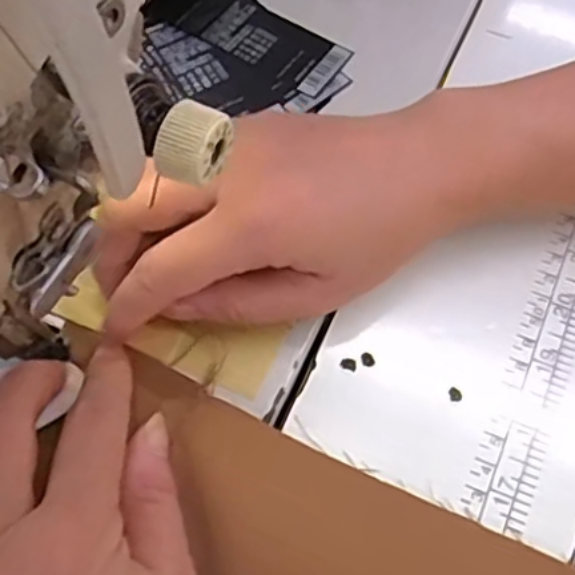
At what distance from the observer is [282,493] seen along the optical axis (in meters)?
0.269

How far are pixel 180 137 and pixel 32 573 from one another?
0.125m

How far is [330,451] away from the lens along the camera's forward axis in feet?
0.903

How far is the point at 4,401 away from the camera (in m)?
0.251

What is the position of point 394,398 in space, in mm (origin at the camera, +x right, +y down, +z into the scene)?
(40, 41, 281)

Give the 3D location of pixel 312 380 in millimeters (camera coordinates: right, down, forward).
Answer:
(10, 34, 287)

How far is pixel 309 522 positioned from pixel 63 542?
0.257 feet

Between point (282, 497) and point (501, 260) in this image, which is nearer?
point (282, 497)

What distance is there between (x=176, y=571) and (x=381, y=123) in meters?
0.165

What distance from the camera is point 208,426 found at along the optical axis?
0.276 m

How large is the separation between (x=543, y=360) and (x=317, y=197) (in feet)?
0.360

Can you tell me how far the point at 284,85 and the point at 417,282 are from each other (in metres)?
0.114

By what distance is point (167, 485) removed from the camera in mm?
261

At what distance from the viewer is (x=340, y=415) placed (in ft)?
0.920

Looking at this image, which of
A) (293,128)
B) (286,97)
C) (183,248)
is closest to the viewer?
(183,248)

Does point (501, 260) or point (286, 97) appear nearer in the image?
point (501, 260)

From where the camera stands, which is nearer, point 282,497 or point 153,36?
point 282,497

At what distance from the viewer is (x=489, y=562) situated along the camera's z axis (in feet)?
0.843

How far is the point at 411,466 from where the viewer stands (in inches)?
10.65

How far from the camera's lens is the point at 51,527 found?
0.229 m

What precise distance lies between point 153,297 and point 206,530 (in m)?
0.078

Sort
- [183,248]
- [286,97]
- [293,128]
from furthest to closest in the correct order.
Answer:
[286,97] → [293,128] → [183,248]

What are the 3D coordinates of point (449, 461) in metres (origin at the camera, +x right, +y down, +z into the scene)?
(0.058, 0.061, 0.270)
